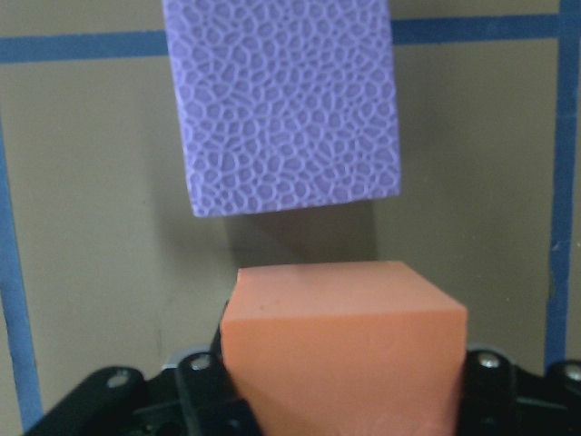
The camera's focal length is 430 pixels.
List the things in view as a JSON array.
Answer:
["purple textured block", "orange block", "black gripper fingers", "blue lines", "beige surface"]
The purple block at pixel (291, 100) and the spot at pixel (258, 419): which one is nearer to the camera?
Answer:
the spot at pixel (258, 419)
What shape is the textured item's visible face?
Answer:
Its visible face is roughly rectangular, with straight sides.
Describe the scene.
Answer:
A black gripper at the bottom of the photo appears to be holding a smooth orange block. Above it is a purple block with a pebbled texture, over a beige surface marked with blue lines.
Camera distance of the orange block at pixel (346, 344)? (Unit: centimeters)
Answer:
10.8 cm
